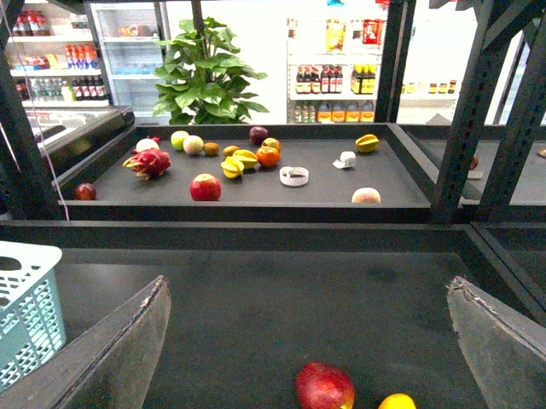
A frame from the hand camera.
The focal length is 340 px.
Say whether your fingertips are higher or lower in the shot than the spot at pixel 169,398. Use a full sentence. The fingertips are higher in the shot.
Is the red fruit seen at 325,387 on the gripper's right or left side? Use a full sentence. Compared with the jaws, the red fruit seen at 325,387 is off to the right.
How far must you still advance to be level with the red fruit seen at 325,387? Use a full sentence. To be level with the red fruit seen at 325,387, the gripper must still advance 20.9 cm.
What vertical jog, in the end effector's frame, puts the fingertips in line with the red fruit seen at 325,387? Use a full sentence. The vertical component of the red fruit seen at 325,387's offset from the gripper axis, in the wrist image, is 38.5 cm down.
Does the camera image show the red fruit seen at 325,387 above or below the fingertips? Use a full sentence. In the camera image, the red fruit seen at 325,387 is below the fingertips.
